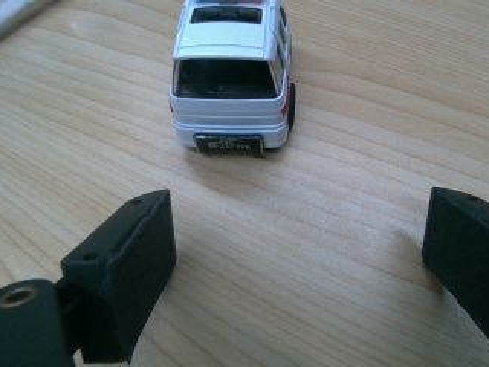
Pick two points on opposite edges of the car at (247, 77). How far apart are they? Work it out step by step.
Real size ≈ 3.6 cm
Edges: (173, 77), (289, 77)
Size in the image = 289 − 173 = 116 px
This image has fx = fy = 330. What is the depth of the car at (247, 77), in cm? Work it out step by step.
Depth = focal length × real size ÷ size in the image = 330 × 3.6 ÷ 116 = 10.2 cm
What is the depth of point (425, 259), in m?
0.101
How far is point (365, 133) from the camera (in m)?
0.126
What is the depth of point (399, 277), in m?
0.100
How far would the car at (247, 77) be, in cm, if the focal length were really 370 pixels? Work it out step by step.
Depth = focal length × real size ÷ size in the image = 370 × 3.6 ÷ 116 = 11.5 cm
